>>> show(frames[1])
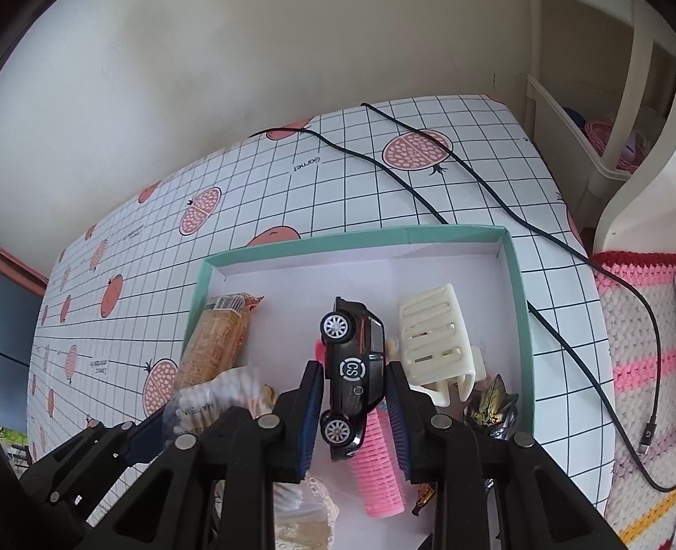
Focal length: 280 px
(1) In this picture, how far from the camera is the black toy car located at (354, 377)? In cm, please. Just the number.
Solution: 9.8
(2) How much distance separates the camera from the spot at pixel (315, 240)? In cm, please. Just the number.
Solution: 20.5
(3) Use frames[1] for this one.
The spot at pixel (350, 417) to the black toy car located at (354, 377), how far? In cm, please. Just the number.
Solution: 1.6
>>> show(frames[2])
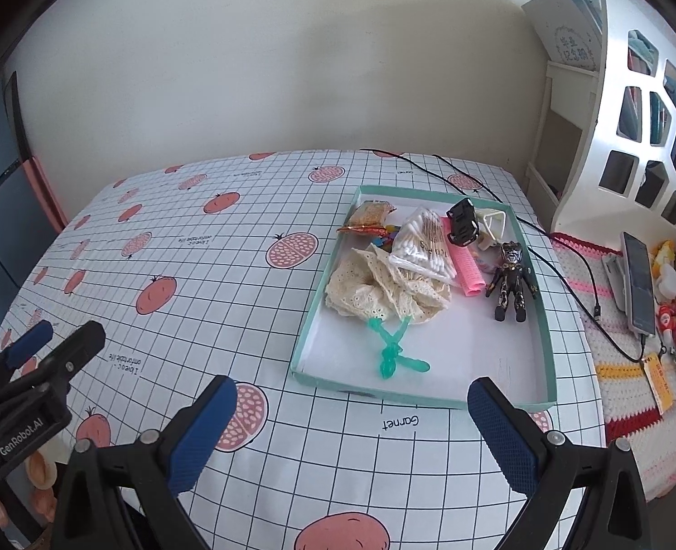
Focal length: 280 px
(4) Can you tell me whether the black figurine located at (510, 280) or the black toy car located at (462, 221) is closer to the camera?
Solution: black figurine
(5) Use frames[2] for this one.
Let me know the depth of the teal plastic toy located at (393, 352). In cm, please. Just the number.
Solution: 22.9
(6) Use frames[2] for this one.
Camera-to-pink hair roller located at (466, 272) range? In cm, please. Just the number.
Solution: 26.4
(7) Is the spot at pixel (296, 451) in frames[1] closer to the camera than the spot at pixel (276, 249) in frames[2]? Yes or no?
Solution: yes
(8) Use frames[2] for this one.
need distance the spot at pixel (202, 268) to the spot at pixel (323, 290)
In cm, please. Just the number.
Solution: 17.9
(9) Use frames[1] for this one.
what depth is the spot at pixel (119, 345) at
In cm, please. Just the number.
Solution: 25.9
